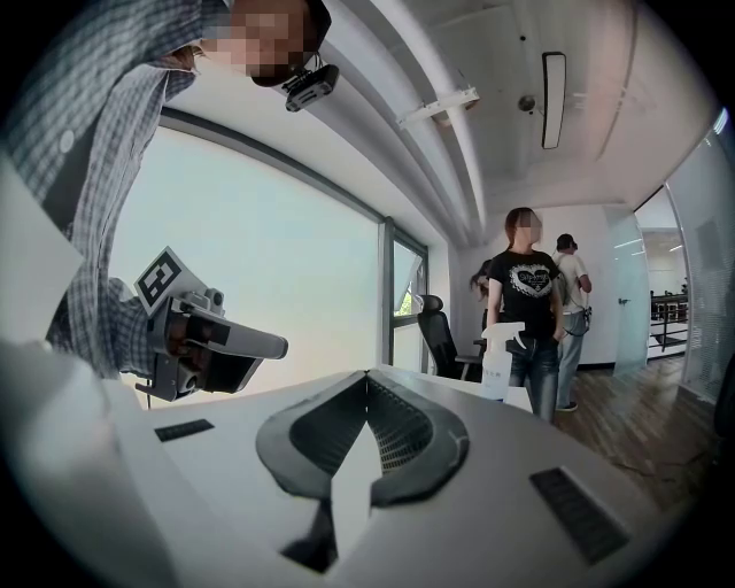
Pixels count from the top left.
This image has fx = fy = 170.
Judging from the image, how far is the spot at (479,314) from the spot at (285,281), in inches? It's about 108.9 inches.
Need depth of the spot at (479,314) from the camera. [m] About 2.486 metres from the camera.
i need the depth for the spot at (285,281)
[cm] Close to 84.6 centimetres.
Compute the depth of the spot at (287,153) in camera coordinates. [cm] It's 71.4 centimetres away.
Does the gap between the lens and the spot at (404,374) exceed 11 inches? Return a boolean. True
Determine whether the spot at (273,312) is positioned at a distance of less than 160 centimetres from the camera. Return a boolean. True
